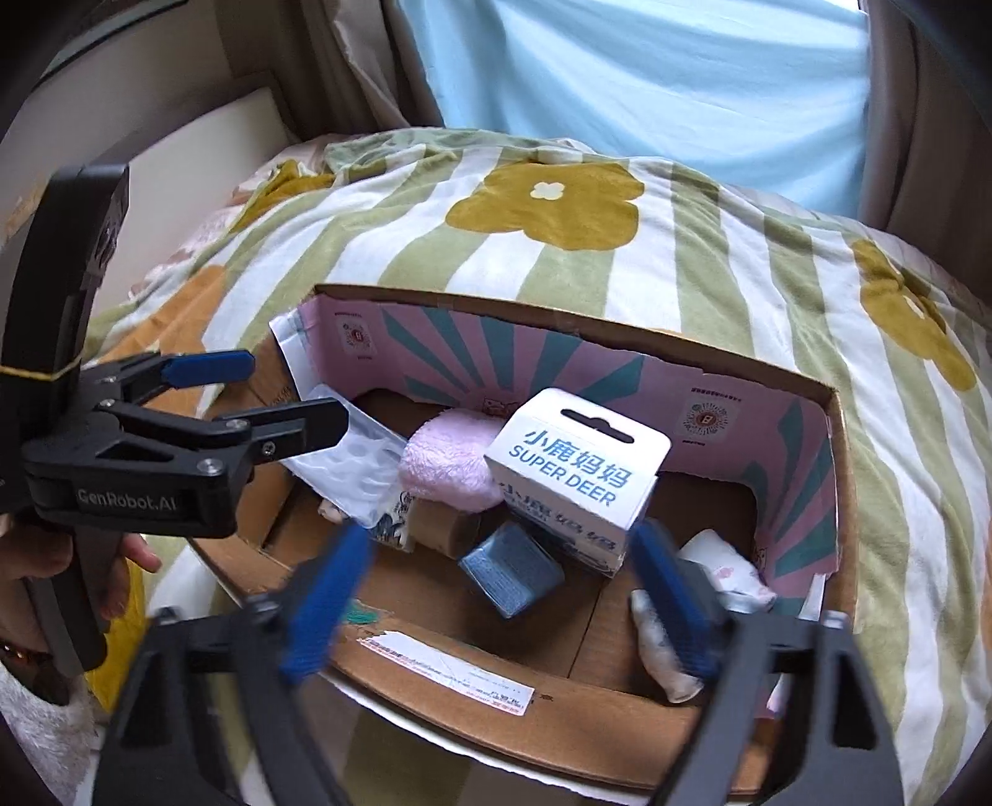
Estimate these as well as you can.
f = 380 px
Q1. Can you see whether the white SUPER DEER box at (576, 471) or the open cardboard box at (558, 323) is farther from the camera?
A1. The open cardboard box, by depth.

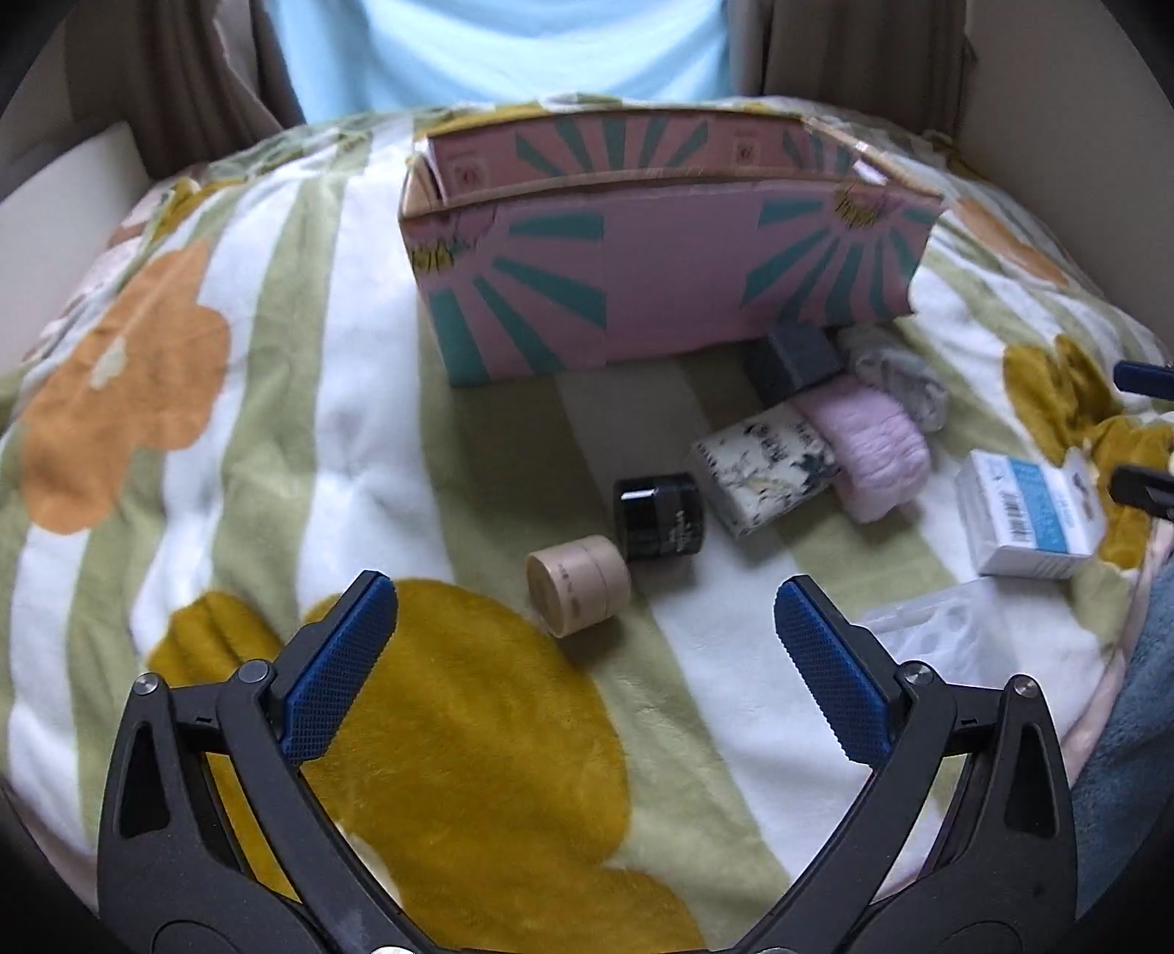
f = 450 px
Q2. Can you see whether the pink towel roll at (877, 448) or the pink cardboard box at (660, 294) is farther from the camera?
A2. The pink cardboard box, by depth.

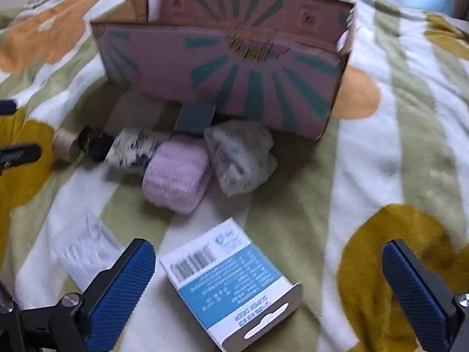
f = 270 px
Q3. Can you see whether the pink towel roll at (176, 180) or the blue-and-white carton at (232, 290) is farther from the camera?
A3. The pink towel roll, by depth.

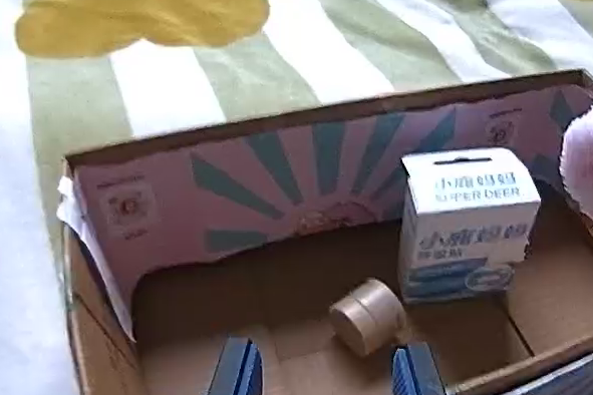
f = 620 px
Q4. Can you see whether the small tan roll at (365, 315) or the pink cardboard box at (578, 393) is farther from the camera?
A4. The small tan roll, by depth.

